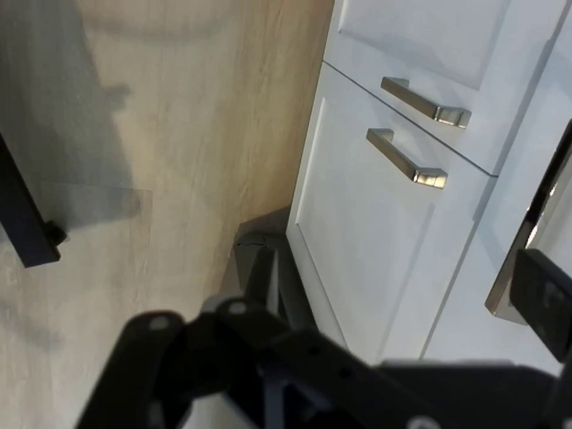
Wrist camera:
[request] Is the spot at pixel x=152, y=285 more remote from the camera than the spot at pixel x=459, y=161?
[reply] Yes
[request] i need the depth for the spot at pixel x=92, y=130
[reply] The distance from the camera to the spot at pixel x=92, y=130 is 0.92 m.
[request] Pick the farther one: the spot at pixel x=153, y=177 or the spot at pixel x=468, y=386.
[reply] In terms of distance to the camera, between the spot at pixel x=153, y=177 and the spot at pixel x=468, y=386 the larger belongs to the spot at pixel x=153, y=177.
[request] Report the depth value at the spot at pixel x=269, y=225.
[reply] Looking through the camera, the spot at pixel x=269, y=225 is about 1.11 m away.
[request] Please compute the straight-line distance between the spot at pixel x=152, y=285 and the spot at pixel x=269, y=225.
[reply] Measured point to point, the spot at pixel x=152, y=285 and the spot at pixel x=269, y=225 are 0.33 m apart.
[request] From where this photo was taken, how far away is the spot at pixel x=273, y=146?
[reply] The spot at pixel x=273, y=146 lies at roughly 1.01 m from the camera.
